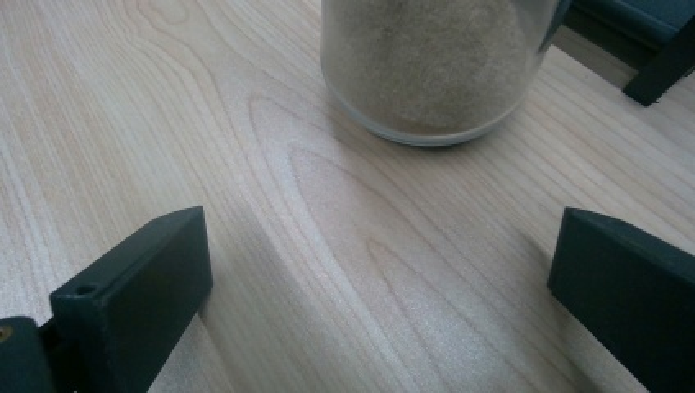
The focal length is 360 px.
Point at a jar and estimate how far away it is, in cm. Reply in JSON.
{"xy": [426, 66], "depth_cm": 9.3}
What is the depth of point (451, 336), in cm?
9.5
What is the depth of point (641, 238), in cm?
6.6
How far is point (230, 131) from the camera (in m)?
0.13
